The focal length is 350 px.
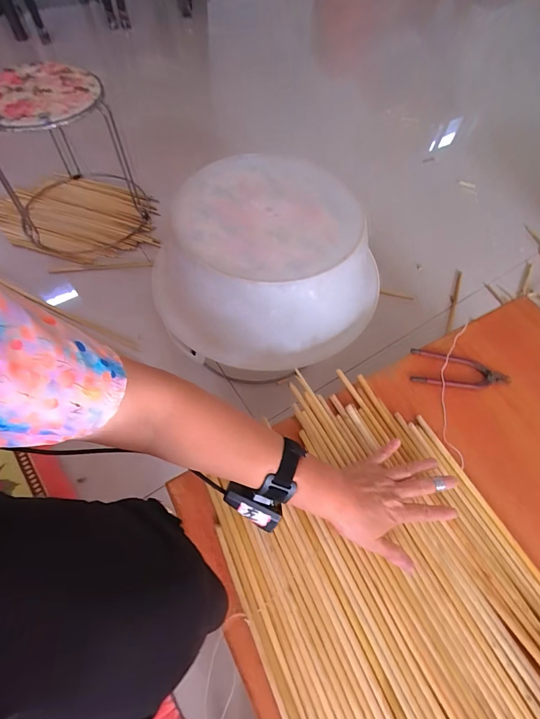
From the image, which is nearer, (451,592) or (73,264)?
(451,592)

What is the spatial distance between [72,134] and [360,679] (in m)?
1.288

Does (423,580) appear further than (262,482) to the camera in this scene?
Yes

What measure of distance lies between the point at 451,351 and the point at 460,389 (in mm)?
68

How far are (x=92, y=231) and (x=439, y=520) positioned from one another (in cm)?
111.1

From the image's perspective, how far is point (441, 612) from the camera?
1.315ft

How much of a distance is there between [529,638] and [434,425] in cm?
25.7

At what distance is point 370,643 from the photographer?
39.1 centimetres

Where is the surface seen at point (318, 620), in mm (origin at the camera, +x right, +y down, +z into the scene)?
(55, 297, 398)

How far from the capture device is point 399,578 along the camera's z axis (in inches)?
16.27

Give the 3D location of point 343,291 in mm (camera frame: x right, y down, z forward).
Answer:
(130, -120, 612)

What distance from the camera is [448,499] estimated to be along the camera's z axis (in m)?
0.442

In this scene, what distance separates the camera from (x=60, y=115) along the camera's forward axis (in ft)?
2.296

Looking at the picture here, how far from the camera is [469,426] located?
0.531 m

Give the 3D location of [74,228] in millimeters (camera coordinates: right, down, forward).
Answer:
(-581, -390, 1036)

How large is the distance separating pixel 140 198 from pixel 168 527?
1.117 metres

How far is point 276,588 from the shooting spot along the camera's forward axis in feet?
1.338

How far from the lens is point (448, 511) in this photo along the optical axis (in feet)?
1.412

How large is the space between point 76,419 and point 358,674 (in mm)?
402

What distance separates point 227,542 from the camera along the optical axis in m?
0.429

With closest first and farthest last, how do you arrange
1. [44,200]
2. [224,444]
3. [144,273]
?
[224,444]
[144,273]
[44,200]

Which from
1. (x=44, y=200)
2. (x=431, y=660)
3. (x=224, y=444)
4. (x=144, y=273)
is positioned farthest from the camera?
(x=44, y=200)
